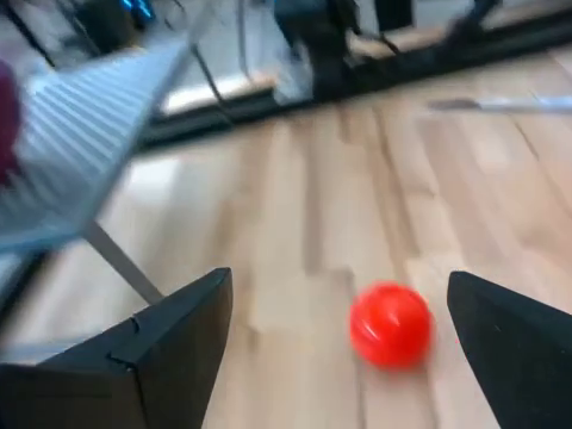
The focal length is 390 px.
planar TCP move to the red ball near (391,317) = right by 4.2 cm and down by 8.3 cm
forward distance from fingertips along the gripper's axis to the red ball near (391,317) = 10.6 cm
